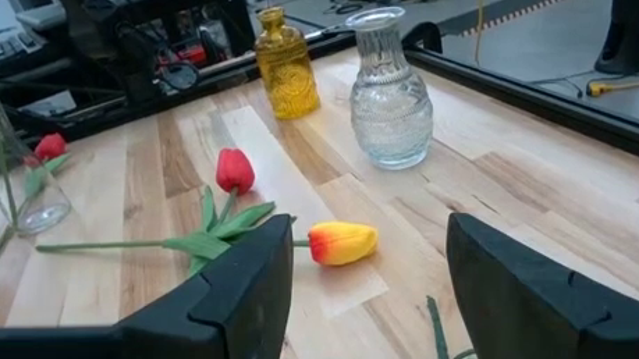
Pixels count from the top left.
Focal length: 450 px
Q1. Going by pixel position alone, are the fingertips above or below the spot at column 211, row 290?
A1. Above.

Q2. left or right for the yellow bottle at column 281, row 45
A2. Left.

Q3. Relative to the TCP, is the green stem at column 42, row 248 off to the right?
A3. No.

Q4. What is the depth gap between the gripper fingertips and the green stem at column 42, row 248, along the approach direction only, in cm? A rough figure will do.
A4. About 26 cm.

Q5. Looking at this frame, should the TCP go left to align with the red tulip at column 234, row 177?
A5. Yes.

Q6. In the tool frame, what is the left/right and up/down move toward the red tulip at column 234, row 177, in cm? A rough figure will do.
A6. 10 cm left and 10 cm down.

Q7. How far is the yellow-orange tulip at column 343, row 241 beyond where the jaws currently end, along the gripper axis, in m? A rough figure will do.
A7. About 0.17 m.

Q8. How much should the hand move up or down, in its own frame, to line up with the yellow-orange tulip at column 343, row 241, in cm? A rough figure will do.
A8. 10 cm down.

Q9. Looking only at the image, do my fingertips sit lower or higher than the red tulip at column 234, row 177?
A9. Lower.

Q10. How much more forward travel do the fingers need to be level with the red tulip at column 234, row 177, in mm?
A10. About 280 mm.

